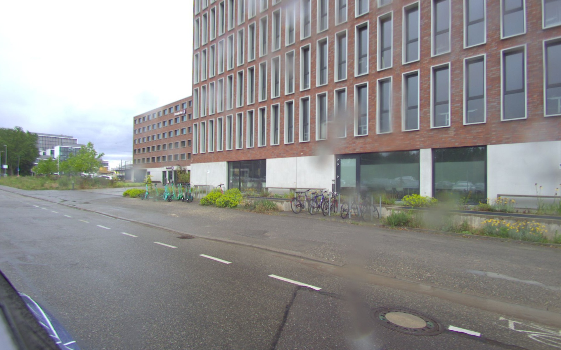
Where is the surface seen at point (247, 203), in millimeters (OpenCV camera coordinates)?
(-1579, 1589, 16148)

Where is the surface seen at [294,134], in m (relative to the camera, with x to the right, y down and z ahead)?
(1.27, -2.61, 19.93)

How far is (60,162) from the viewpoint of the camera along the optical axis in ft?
197

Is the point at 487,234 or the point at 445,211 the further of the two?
the point at 445,211

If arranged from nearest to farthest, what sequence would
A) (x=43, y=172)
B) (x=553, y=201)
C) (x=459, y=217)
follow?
(x=459, y=217), (x=553, y=201), (x=43, y=172)

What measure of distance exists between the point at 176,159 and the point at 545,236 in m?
72.4

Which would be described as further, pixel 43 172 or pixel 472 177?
pixel 43 172

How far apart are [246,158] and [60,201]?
607 inches

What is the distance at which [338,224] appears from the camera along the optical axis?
444 inches

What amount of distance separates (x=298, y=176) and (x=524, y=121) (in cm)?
1177

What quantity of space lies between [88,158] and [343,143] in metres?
37.7

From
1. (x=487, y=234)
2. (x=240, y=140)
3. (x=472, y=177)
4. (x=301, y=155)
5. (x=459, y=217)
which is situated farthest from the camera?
(x=240, y=140)

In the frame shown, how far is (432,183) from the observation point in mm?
13977

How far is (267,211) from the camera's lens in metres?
14.0

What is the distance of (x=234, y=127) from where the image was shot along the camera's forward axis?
80.3 ft

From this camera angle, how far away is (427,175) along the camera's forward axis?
14083 mm

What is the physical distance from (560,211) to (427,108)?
6.82 meters

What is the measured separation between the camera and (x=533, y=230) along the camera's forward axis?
313 inches

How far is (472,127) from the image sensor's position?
42.3ft

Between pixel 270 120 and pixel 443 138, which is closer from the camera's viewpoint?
pixel 443 138

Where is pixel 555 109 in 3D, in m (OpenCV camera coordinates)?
(10.78, -2.41, 11.24)

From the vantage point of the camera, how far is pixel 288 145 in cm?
2058

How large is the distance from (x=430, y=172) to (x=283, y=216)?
735 centimetres
